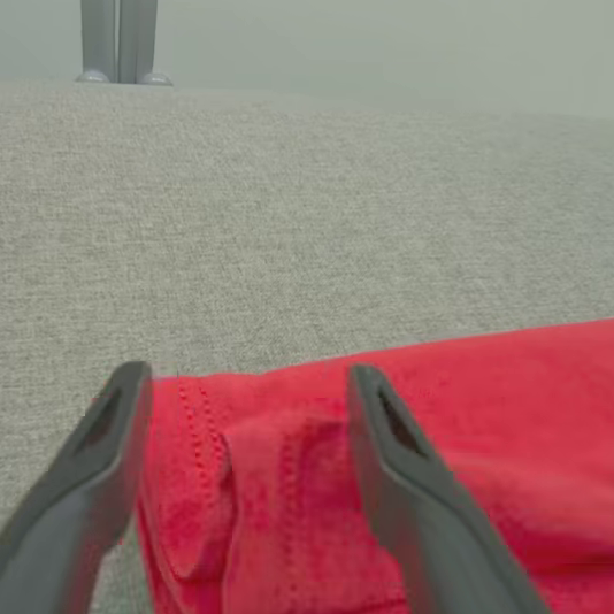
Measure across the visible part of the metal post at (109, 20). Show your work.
Physical size ≈ 7.4 cm
Edges: (81, 20), (156, 20)
Size in the image = 156 - 81 = 75 px
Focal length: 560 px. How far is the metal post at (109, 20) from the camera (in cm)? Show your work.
Depth = focal length * physical size / size in the image = 560 * 7.4 / 75 = 55.3 cm
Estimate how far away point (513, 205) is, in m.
0.258
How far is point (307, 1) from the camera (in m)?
0.586
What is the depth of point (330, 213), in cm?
22.6
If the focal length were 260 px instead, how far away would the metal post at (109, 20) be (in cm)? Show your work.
Depth = focal length * physical size / size in the image = 260 * 7.4 / 75 = 25.7 cm
